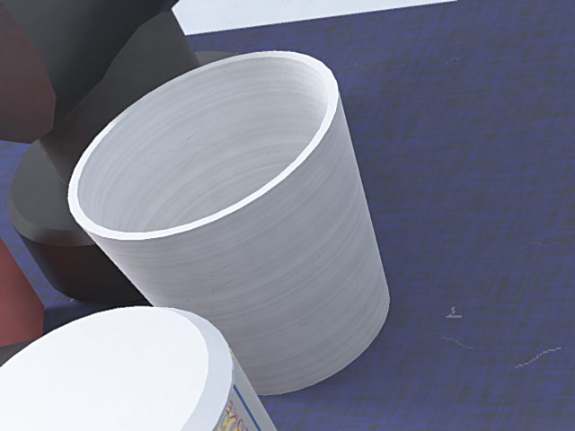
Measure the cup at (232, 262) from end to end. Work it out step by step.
Physical size: about 10.5 cm
Edges: (185, 74), (265, 394)
Size in pixels = sqrt((265 - 185)^2 + (394 - 74)^2) = 330 px
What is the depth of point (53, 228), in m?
0.624
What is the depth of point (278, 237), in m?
0.518
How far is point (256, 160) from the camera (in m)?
0.590
